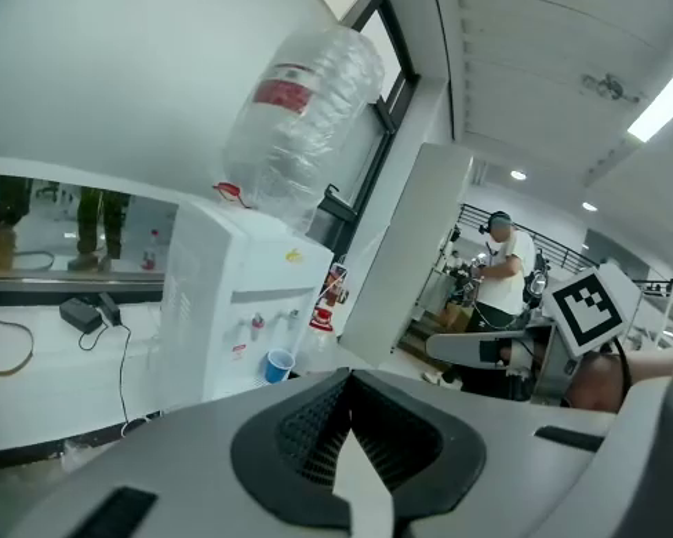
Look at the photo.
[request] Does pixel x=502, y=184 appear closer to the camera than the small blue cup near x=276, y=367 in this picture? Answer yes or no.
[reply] No
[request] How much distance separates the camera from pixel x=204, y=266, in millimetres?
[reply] About 336mm
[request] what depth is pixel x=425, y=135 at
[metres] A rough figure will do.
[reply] About 1.51m
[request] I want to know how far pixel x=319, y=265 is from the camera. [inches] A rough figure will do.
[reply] About 20in
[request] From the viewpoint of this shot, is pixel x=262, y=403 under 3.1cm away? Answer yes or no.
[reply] No
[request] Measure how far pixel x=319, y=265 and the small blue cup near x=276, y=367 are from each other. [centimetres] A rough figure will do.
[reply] About 29cm
